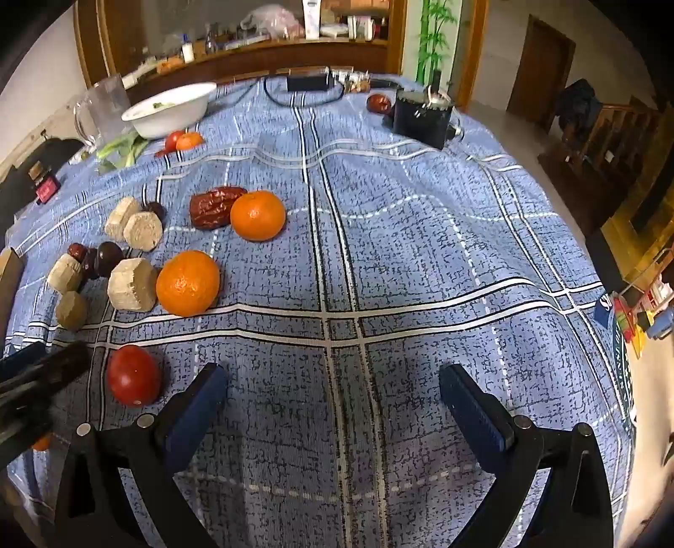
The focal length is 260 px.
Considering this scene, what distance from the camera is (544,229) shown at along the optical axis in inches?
5.86

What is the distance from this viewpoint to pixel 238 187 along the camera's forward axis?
15.8cm

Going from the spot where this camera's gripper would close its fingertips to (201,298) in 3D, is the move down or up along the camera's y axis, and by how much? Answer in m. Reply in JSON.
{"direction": "up", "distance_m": 0.032}

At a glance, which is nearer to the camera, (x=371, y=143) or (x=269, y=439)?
(x=269, y=439)

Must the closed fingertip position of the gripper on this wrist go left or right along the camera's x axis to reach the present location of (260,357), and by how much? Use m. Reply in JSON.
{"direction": "left", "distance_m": 0.035}

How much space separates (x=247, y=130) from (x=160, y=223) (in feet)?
0.529

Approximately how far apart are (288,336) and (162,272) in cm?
7.4

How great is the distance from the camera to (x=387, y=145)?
197 mm

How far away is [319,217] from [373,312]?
71mm

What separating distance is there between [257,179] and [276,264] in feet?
0.258

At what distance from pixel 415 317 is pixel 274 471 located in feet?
0.322

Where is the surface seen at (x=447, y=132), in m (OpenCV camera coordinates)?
(0.116, -0.161, 0.209)

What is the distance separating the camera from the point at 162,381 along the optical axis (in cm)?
10.5

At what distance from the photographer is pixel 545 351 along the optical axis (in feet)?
0.305

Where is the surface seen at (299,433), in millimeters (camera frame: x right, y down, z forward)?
(-14, 61, 98)

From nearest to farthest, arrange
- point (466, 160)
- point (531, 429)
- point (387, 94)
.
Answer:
point (531, 429) → point (466, 160) → point (387, 94)

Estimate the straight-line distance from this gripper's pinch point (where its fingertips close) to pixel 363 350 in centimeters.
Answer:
2.0

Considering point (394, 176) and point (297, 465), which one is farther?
point (394, 176)

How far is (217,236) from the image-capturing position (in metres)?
0.158

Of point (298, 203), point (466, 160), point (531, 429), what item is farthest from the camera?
point (466, 160)

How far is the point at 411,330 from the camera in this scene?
0.121 meters

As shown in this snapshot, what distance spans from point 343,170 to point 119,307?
18.1 cm

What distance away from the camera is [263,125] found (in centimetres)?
24.1

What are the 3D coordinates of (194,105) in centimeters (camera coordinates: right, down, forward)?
(-18.7, -24.9, 24.5)

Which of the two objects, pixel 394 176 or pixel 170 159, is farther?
pixel 170 159

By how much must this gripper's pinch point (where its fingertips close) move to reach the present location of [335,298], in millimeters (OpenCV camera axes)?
(0, -32, 2)

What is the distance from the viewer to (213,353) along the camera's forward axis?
115mm
